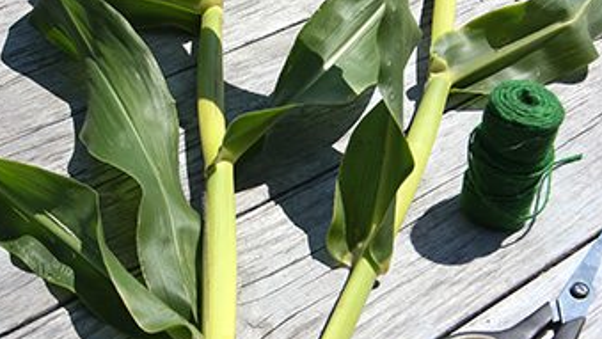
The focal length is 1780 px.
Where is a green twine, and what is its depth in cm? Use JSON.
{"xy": [512, 157], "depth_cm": 111.3}
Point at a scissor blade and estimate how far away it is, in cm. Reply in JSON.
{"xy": [595, 265], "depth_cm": 114.5}
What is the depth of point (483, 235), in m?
1.180
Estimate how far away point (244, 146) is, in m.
1.193
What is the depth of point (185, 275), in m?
1.121
